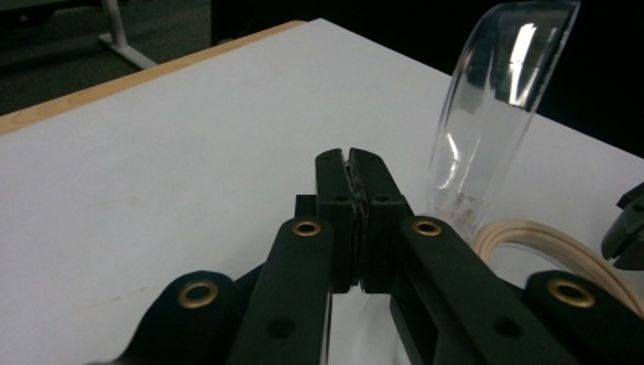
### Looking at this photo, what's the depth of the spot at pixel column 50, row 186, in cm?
23.0 cm

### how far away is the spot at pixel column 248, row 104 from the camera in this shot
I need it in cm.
34.3 cm

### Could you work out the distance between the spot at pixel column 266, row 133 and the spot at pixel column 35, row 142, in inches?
7.1 in

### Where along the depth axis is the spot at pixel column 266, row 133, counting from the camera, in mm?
315 mm

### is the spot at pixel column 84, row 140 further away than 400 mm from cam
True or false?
false

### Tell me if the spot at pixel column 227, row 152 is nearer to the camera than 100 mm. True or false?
false

